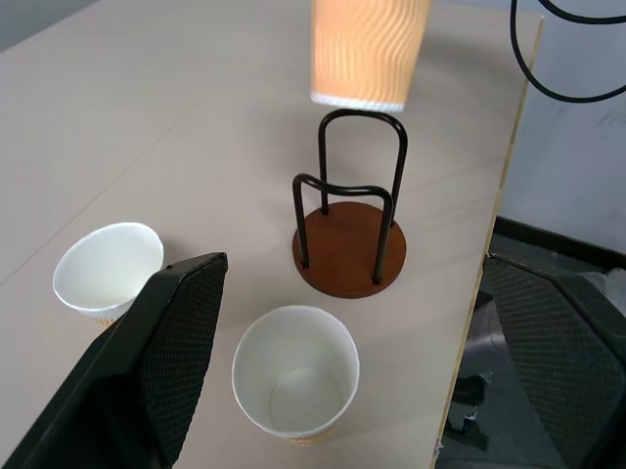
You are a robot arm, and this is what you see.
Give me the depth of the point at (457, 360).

11.7 inches.

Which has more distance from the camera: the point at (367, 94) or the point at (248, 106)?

The point at (248, 106).

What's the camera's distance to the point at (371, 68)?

7.9 inches.

